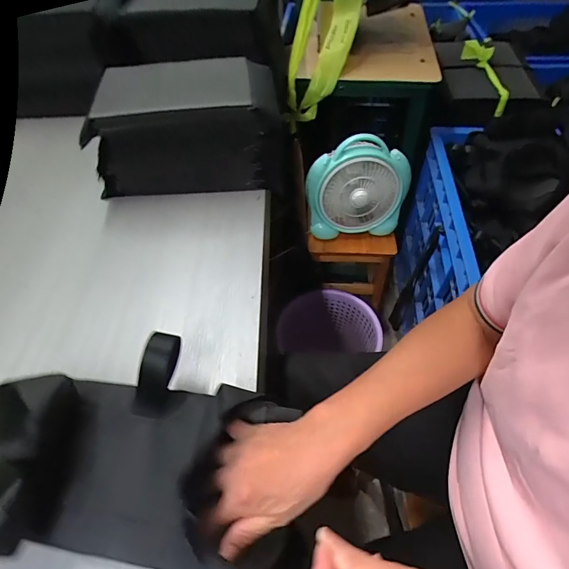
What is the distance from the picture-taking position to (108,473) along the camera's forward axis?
32.7cm

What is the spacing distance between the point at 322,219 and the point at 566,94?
91.1 cm

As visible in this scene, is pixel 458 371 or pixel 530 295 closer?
pixel 530 295

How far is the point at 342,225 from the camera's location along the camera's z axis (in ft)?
3.027

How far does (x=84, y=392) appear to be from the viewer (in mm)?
359

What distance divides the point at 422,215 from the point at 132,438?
918 millimetres

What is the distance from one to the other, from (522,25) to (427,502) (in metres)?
2.152

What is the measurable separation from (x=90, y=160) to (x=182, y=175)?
13.1 centimetres

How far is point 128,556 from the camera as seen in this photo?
1.018ft

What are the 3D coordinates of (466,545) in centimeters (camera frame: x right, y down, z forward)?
(18.4, 26.4, 37.8)

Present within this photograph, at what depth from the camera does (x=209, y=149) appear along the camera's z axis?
0.548 metres

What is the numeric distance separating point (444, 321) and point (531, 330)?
0.387 feet

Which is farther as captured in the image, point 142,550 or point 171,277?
point 171,277

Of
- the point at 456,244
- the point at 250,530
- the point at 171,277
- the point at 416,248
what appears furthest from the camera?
the point at 416,248

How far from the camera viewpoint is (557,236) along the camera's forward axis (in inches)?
10.17

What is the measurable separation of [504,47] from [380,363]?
3.718 feet

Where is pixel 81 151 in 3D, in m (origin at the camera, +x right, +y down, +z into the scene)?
(-0.292, -0.191, 0.537)

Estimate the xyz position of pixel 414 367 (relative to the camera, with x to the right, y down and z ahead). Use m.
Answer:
(0.124, 0.079, 0.356)

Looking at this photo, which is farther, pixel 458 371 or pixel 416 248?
pixel 416 248

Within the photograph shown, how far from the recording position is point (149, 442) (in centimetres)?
34.6

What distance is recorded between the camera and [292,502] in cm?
31.2

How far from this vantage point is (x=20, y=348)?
49.8 centimetres

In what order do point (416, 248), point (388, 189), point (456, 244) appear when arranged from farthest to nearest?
point (416, 248) > point (388, 189) > point (456, 244)
